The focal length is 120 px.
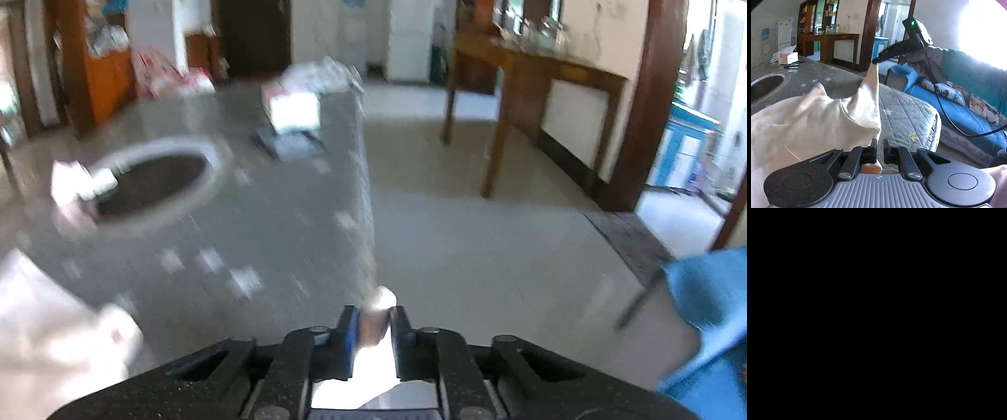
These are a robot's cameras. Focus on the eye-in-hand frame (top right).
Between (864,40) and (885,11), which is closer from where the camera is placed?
(864,40)

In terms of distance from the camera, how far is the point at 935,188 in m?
0.045

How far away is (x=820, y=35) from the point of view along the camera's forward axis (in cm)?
135.5

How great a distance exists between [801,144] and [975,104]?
1.555 m

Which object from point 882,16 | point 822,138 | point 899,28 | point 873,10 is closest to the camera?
point 822,138

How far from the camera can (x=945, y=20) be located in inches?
44.61

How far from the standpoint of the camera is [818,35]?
4.465ft

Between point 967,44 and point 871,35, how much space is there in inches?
67.14

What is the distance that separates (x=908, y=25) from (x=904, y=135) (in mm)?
250

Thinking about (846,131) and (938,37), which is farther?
(938,37)

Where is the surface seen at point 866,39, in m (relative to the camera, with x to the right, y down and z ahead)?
(-0.244, -1.356, 1.897)

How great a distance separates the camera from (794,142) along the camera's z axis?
164mm

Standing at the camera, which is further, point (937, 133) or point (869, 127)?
point (937, 133)

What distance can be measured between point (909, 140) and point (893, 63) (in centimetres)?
331.3

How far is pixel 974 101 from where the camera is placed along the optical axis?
1.095 m

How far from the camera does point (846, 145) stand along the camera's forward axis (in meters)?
0.187

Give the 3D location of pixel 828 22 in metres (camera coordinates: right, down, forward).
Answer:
(-1.305, -2.292, 2.167)

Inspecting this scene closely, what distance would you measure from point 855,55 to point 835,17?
1.111m

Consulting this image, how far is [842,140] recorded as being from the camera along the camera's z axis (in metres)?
0.191

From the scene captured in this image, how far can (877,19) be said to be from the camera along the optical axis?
176.7 centimetres

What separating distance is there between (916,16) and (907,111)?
1738 millimetres

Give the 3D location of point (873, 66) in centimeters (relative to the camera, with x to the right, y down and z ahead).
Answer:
(-1.8, -12.7, 31.0)

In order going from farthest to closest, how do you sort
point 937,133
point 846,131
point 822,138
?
point 937,133 > point 846,131 > point 822,138
